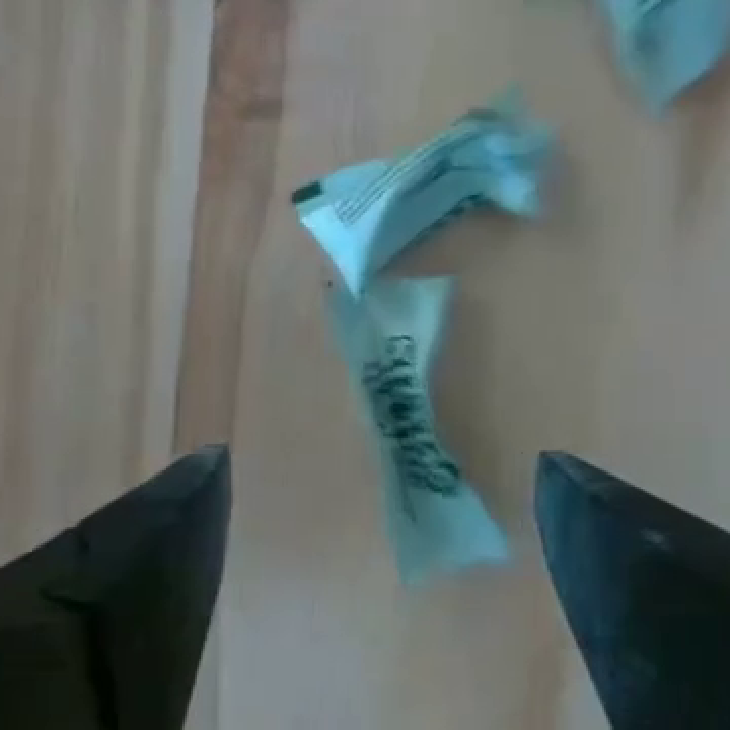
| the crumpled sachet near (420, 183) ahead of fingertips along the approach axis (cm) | 3.1 |
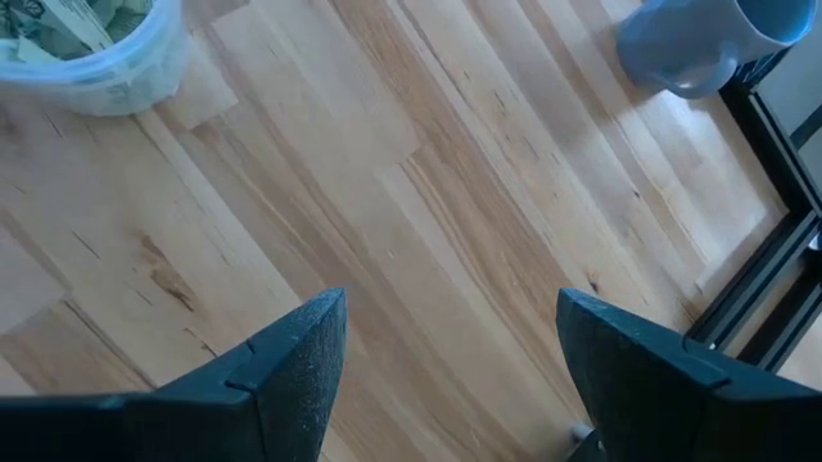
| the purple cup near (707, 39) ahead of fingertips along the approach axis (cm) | 22.0 |
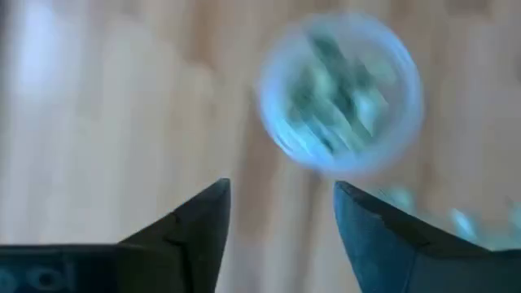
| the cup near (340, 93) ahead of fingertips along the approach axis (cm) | 17.3 |
